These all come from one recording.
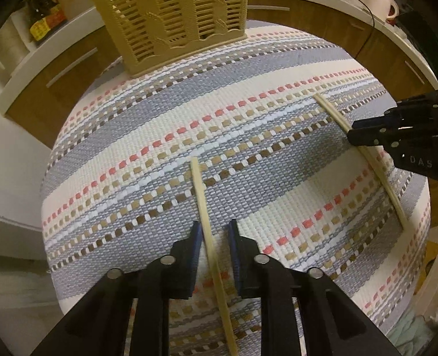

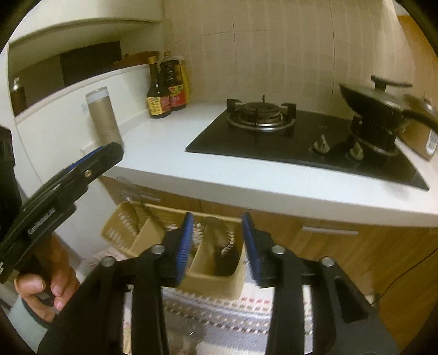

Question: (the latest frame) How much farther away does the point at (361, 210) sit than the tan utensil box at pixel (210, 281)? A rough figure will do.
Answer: 3 inches.

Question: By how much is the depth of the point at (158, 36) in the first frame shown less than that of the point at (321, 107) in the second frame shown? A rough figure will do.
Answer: 19 inches.

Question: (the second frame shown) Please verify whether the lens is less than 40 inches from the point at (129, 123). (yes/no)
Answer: Yes.

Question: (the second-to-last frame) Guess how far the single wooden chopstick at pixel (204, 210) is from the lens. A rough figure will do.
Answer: 5 inches.

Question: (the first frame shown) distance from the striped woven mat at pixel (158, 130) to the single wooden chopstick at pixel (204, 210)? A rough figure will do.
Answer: 3 inches.

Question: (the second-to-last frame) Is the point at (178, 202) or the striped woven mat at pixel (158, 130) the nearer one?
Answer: The point at (178, 202).

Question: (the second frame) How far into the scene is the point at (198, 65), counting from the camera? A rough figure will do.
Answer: 27 inches.

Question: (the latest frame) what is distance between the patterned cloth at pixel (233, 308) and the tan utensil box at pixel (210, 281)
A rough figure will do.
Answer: 5 inches.

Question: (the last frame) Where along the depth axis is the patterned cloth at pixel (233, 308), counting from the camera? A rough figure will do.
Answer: 8 inches.

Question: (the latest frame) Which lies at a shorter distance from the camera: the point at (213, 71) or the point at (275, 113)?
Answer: The point at (275, 113).

